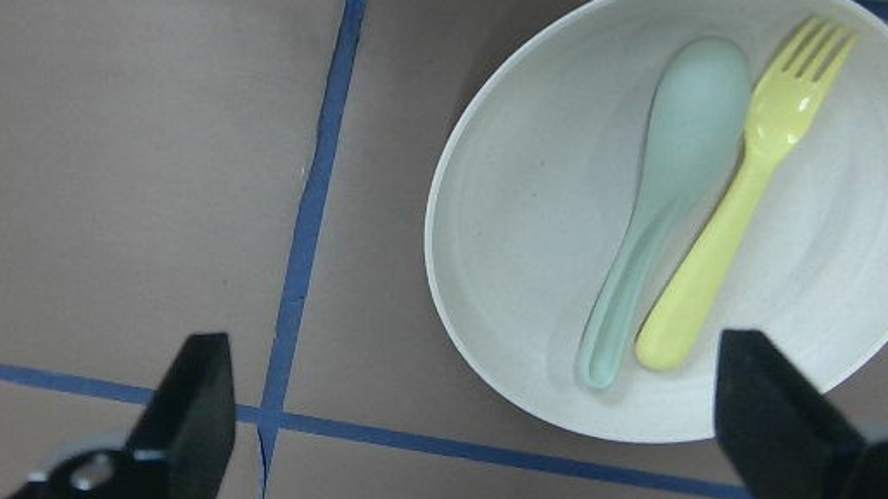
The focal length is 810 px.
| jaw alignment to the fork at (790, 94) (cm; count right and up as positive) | [12.4, 3.0] |
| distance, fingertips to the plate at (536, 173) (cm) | 17.0 |
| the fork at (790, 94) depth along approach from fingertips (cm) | 15.3 |
